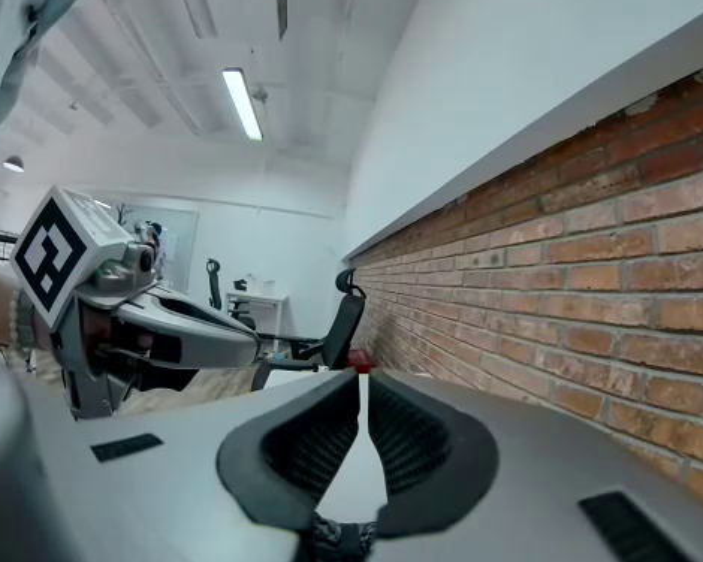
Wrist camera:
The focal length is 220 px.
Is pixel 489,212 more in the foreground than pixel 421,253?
Yes
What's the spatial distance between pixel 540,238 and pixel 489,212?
Approximately 21.8 cm
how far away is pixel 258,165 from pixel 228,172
Approximately 60.8 cm
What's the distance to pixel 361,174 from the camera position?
Approximately 249.9 cm
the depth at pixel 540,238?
Approximately 43.4 cm
